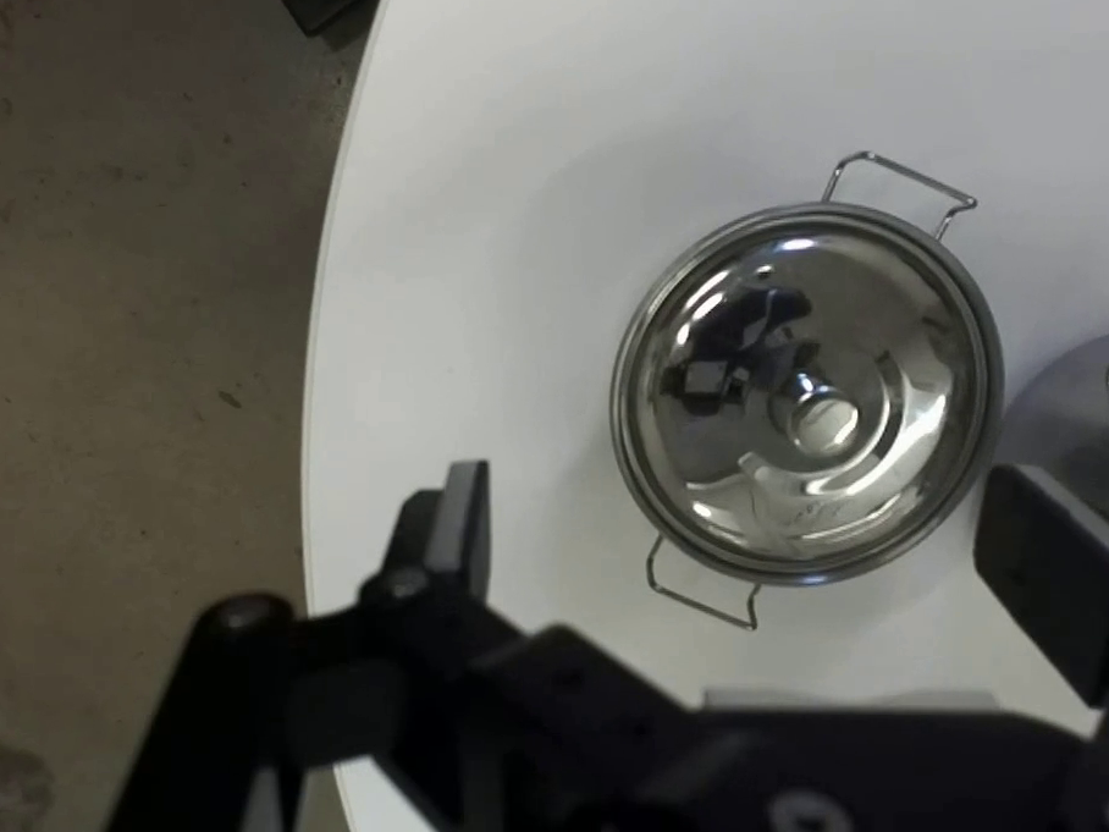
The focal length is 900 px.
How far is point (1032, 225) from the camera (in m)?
0.259
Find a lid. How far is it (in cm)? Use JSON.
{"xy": [707, 453], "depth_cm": 22.9}
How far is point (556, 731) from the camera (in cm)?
8.4
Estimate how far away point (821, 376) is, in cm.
22.1
